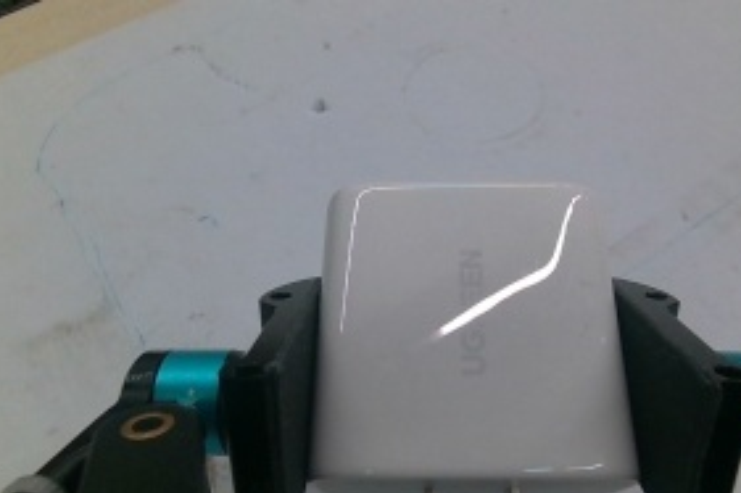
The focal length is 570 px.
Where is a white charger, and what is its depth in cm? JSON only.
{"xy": [470, 399], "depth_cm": 7.5}
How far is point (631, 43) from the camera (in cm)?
21.6
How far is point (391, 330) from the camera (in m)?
0.078
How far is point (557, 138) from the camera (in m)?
0.196
